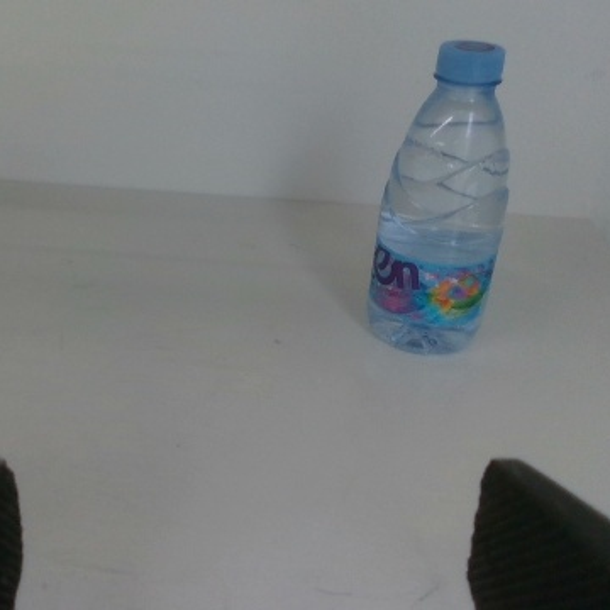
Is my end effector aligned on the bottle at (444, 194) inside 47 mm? no
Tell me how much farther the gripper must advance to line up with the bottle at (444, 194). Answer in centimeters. 28.1 cm in the pointing direction.
